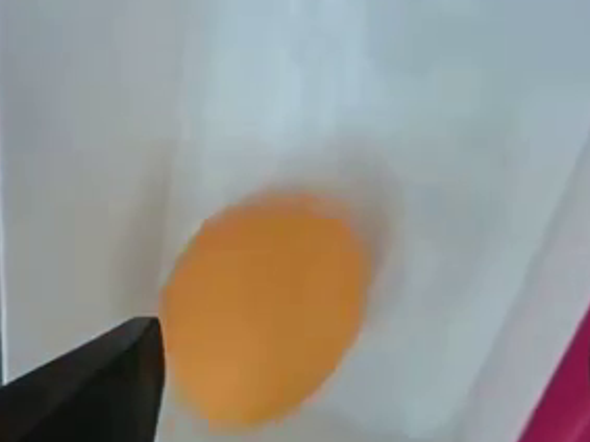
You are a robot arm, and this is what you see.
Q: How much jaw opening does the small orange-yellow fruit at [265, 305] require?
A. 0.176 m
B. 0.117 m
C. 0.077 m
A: C. 0.077 m
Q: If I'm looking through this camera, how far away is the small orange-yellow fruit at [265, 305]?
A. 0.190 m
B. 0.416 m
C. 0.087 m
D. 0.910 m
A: A. 0.190 m
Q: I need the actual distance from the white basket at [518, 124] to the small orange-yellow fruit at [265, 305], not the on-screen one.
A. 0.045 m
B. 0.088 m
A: B. 0.088 m
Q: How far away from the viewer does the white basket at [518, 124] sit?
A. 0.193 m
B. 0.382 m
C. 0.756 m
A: A. 0.193 m
